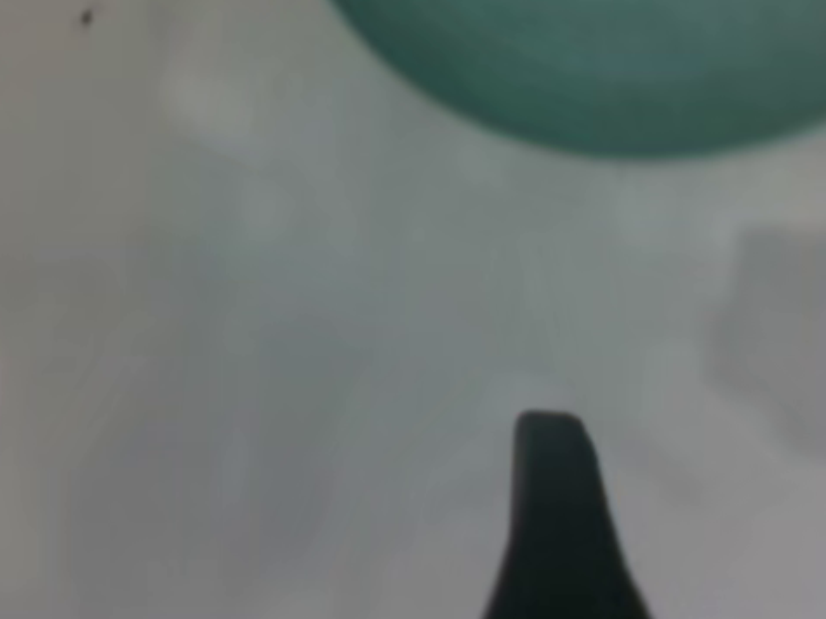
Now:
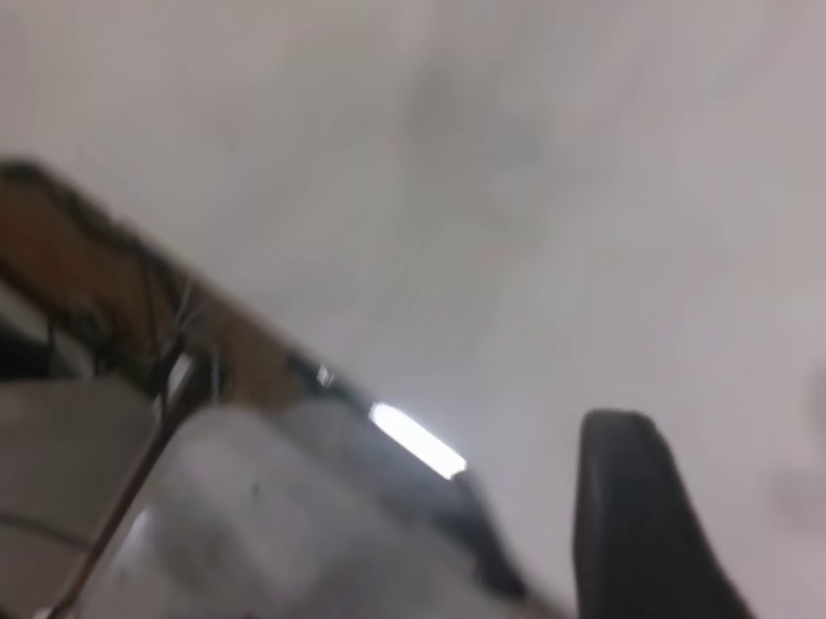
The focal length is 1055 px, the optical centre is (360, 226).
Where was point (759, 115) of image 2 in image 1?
[318, 114]
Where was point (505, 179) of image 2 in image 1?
[73, 325]
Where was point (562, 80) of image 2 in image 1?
[80, 166]
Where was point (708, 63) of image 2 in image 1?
[231, 70]
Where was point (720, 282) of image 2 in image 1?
[369, 358]
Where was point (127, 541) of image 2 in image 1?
out of view
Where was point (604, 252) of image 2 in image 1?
[222, 374]
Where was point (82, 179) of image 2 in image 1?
out of view
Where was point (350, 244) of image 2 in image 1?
out of view
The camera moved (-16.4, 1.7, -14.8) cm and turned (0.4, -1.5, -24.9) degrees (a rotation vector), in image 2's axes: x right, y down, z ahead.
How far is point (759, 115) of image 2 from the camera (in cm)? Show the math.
Match in image 1: (318, 114)
Lens distortion: small
Corrected for the turn = (318, 114) rotated by (-0.4, 1.5, 24.9) degrees = (394, 120)
Parallax in x = 394 - 759 = -365 px
Pixels from centre = 394 - 360 = 34 px
Depth = (focal length * move right - pixels from centre * move ahead) / parallax = (1055 * (-16.4) - 34 * (-14.8)) / (-365) = (-17302 - (-503.2)) / (-365) = -16798.8 / (-365) = 46.0 cm
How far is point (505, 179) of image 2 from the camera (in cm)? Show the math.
Match in image 1: (73, 325)
Lens distortion: small
Corrected for the turn = (73, 325) rotated by (-0.4, 1.5, 24.9) degrees = (85, 208)
Parallax in x = 85 - 505 = -420 px
Pixels from centre = 85 - 360 = -275 px
Depth = (focal length * move right - pixels from centre * move ahead) / parallax = (1055 * (-16.4) - (-275) * (-14.8)) / (-420) = (-17302 - 4070) / (-420) = -21372 / (-420) = 50.9 cm
